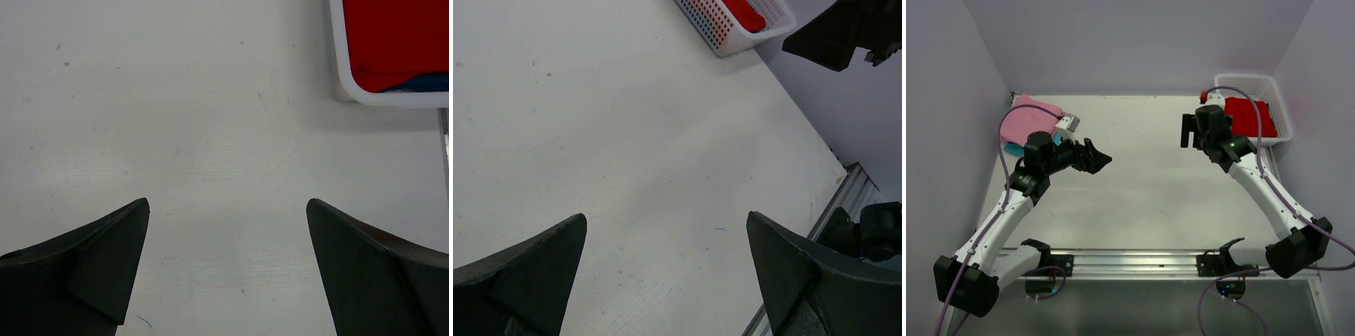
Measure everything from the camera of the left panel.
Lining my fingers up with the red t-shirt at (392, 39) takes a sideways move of 219 millimeters to the right.
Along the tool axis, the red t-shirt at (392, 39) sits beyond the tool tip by 288 millimeters.
